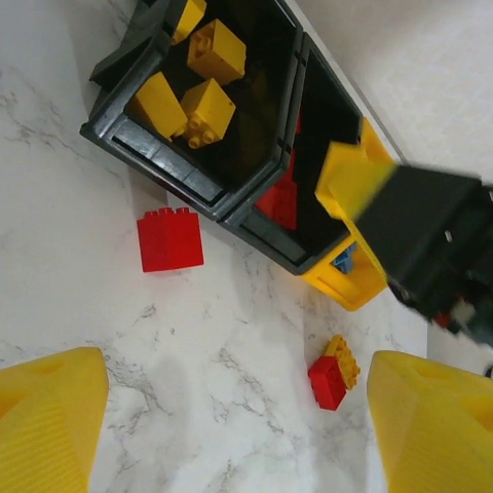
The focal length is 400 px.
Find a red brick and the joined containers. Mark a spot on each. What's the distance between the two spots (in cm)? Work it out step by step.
Red brick: pixel (171, 239), depth ~ 27.2 cm
Joined containers: pixel (148, 164), depth ~ 26.1 cm
Offset in the image plane ~ 5.0 cm
Depth offset = 27.2 - 26.1 = 1.1 cm
Distance = sqrt(offset in the image plane**2 + depth offset**2) = sqrt(5.0**2 + 1.1**2) = 5.1 cm
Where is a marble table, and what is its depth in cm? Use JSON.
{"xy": [30, 236], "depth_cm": 23.2}
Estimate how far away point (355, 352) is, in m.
0.53
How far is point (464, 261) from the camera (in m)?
0.18
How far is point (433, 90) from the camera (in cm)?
61.5
